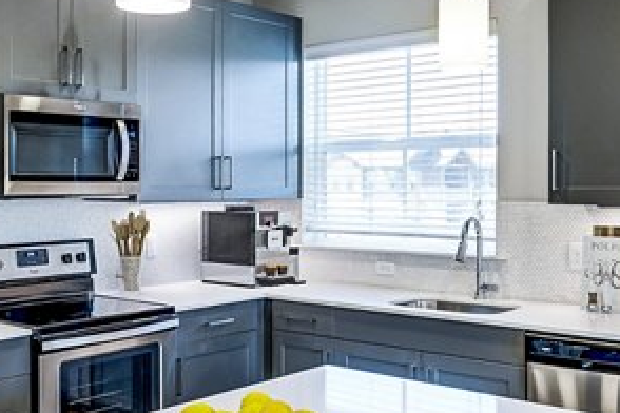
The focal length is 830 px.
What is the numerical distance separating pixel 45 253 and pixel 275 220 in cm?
135

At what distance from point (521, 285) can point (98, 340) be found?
201 cm

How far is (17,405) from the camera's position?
288 cm

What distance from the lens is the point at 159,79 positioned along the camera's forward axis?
152 inches

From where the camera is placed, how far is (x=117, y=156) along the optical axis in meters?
3.58

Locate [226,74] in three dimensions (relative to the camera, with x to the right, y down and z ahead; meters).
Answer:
(-0.43, -0.68, 4.24)

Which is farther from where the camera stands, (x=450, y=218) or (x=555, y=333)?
(x=450, y=218)

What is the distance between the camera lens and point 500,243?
4084mm

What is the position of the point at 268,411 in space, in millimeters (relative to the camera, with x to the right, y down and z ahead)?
(-73, 353, 1432)

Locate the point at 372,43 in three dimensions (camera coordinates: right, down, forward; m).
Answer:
(0.32, -0.88, 4.49)

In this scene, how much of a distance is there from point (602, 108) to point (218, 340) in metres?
1.93

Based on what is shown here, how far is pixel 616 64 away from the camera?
3.47 meters

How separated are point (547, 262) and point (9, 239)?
2.43 metres

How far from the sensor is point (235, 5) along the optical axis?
4.29m

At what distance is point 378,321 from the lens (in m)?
3.79

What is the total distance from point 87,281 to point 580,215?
2.26 m

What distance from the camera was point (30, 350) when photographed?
291cm

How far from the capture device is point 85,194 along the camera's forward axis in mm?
3446

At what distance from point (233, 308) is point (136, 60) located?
49.9 inches

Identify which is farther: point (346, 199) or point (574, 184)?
point (346, 199)

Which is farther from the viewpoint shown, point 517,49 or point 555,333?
point 517,49
